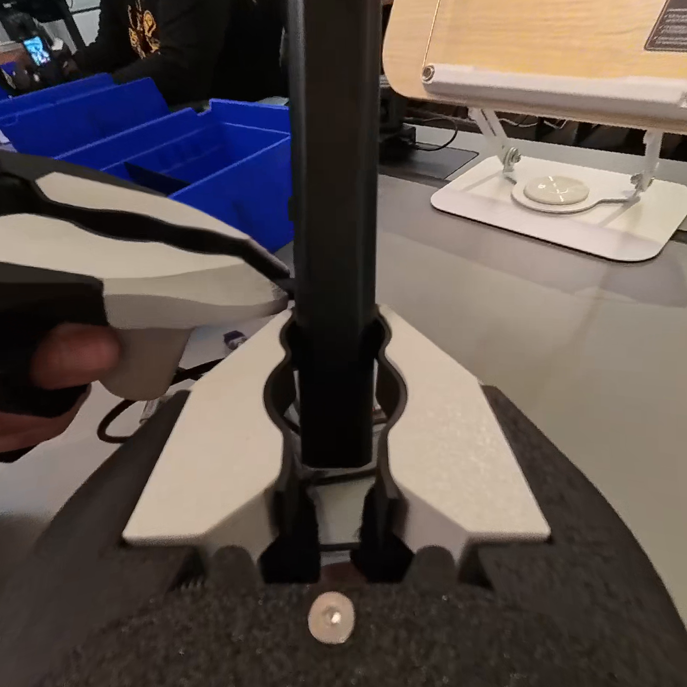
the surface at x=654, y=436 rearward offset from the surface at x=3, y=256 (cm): 12.9
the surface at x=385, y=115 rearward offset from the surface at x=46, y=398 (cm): 42.6
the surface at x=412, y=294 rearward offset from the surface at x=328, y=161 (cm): 23.8
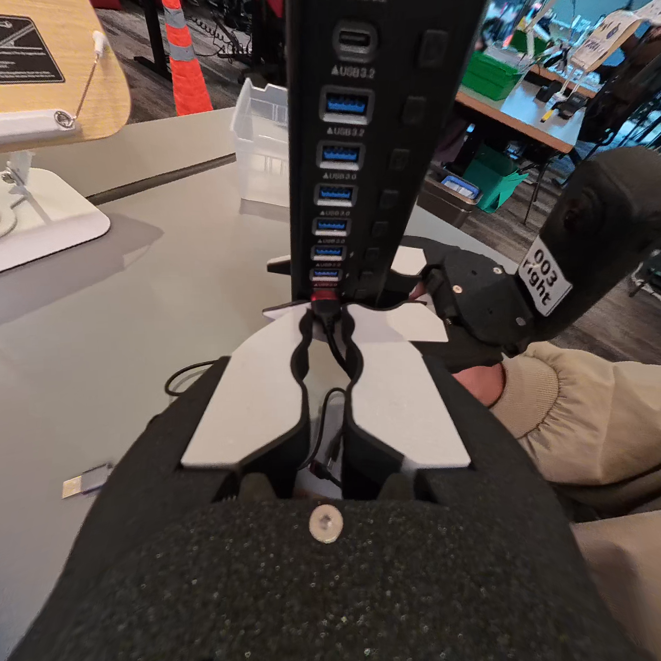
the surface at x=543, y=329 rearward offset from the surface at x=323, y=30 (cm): 10.5
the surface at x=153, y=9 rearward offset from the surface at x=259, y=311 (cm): 155.1
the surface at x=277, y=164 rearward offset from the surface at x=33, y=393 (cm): 17.0
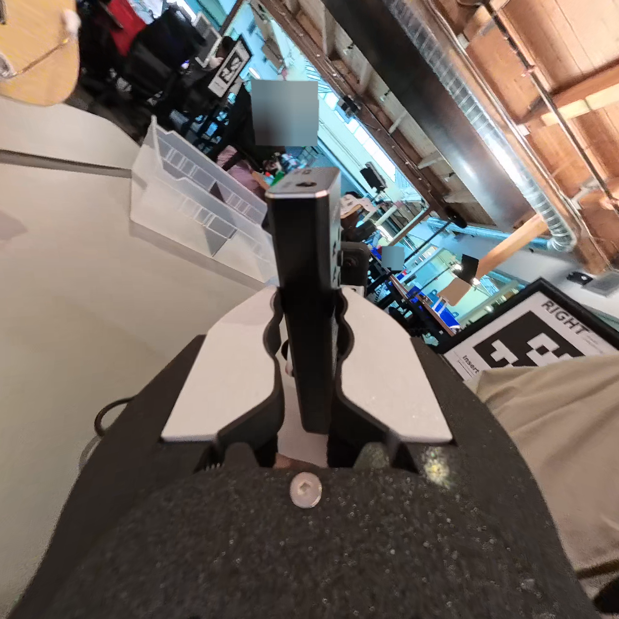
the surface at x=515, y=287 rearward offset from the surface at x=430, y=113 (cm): 144.4
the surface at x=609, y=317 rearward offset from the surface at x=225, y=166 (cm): 158.5
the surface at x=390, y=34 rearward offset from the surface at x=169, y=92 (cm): 69.8
